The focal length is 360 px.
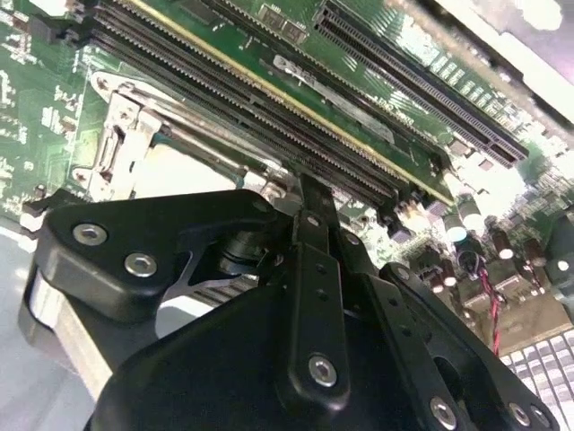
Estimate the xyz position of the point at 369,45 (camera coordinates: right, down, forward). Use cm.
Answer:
(2.6, -5.3, 11.1)

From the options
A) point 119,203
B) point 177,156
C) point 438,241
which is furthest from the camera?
point 438,241

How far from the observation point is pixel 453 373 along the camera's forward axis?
93mm

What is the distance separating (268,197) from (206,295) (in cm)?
9.7

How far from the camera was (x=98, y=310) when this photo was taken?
0.224ft

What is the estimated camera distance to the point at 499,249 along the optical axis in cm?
16.1

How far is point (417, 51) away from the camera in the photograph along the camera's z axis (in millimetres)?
120

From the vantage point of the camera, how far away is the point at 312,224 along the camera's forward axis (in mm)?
117

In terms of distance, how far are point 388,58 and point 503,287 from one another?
0.125m

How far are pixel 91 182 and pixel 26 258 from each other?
74 millimetres

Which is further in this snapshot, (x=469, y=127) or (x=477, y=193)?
(x=477, y=193)

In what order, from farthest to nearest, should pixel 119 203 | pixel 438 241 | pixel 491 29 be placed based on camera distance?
pixel 438 241
pixel 119 203
pixel 491 29

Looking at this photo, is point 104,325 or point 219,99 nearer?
point 104,325

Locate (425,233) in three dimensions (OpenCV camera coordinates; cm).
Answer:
(6.8, 0.9, 17.3)

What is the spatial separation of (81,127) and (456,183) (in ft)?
0.526

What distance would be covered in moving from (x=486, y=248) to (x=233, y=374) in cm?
15.4

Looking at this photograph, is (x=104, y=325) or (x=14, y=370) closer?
(x=104, y=325)

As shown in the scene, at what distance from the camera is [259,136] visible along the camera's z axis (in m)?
0.147

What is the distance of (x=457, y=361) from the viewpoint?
0.306 ft

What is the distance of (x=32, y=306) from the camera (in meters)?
0.075

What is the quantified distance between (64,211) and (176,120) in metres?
0.082

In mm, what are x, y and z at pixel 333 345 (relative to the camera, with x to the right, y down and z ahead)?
(9, 26, 69)

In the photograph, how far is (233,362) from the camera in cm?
6.4
